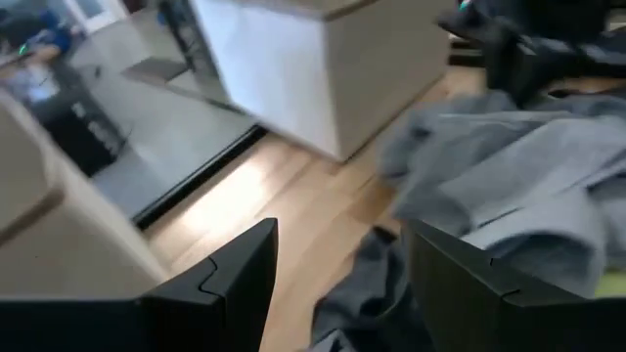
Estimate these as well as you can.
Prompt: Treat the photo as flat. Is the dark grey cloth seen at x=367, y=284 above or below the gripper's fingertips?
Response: Below.

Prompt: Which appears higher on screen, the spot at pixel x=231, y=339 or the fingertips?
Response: The fingertips.

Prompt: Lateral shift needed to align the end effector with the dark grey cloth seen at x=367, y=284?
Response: 3.7 centimeters to the right.

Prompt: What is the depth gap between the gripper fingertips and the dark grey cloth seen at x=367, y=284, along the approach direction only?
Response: 14.5 centimeters.

